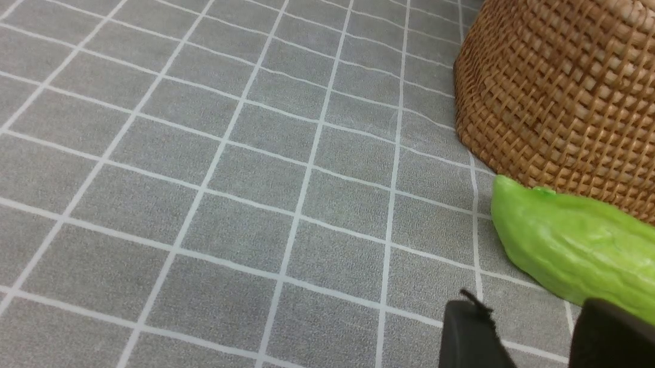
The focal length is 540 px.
From where the camera is, is the spot at (x=375, y=311) the more distant one compared to the basket wall near (x=580, y=81)?
=> No.
If I'm looking through this camera, how far away is the spot at (x=261, y=185)? Reply in plain English.
=> The spot at (x=261, y=185) is at a depth of 27.3 cm.
Depth-wise, which is further back, the spot at (x=573, y=155) or the gourd near (x=592, y=262)? Reply in plain English.
=> Comparing the spot at (x=573, y=155) with the gourd near (x=592, y=262), the object at greater depth is the spot at (x=573, y=155).
Checking: how far is the basket wall near (x=580, y=81) from the gourd near (x=592, y=262)? Reply in plain English.
=> From the basket wall near (x=580, y=81) to the gourd near (x=592, y=262) it is 9.1 cm.
How far away from the viewer does the spot at (x=628, y=161) sit? Reply in plain English.
=> The image puts the spot at (x=628, y=161) at a depth of 29.6 cm.
Depth to the spot at (x=374, y=200), please. Reply in plain English.
=> The distance between the camera and the spot at (x=374, y=200) comes out to 28.9 cm.
Estimate the camera's range to the spot at (x=615, y=15). Reply in plain English.
=> In camera coordinates, the spot at (x=615, y=15) has a depth of 26.0 cm.
Find the distance between the spot at (x=205, y=132) and the camera. Reply in plain English.
=> The spot at (x=205, y=132) is at a depth of 28.9 cm.
